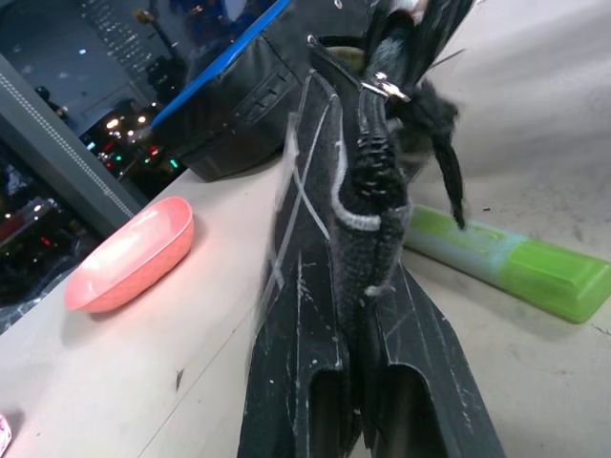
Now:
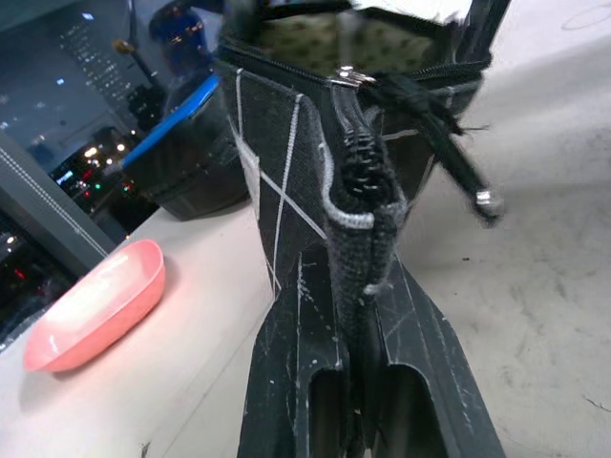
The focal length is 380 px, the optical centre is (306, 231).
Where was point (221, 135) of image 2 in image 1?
[248, 95]
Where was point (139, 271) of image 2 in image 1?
[168, 226]
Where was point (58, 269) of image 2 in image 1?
[87, 231]
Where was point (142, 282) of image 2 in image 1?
[171, 235]
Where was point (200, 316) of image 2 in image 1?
[228, 265]
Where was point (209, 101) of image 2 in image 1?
[238, 61]
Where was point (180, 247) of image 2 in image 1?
[206, 205]
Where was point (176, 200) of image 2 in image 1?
[202, 161]
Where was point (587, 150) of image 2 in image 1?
out of view
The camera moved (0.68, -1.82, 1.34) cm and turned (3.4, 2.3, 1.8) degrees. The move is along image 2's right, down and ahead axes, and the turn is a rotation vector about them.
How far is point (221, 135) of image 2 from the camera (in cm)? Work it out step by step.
In image 1: (248, 95)
Lens distortion: small
With the camera's turn undone = (248, 95) rotated by (-3.4, -2.3, -1.8) degrees = (230, 121)
Disparity in y = 121 - 135 = -14 px
Pixels from centre = 121 - 231 = -110 px
Depth = (focal length * move down - pixels from centre * move ahead) / disparity = (380 * (-1.82) - (-110) * 1.34) / (-14) = (-691.6 - (-147.4)) / (-14) = -544.2 / (-14) = 38.9 cm
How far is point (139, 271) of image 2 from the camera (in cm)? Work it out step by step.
In image 1: (168, 226)
Lens distortion: small
With the camera's turn undone = (168, 226) rotated by (-3.4, -2.3, -1.8) degrees = (151, 253)
Disparity in y = 253 - 271 = -18 px
Pixels from centre = 253 - 231 = 22 px
Depth = (focal length * move down - pixels from centre * move ahead) / disparity = (380 * (-1.82) - 22 * 1.34) / (-18) = (-691.6 - 29.48) / (-18) = -721.08 / (-18) = 40.1 cm
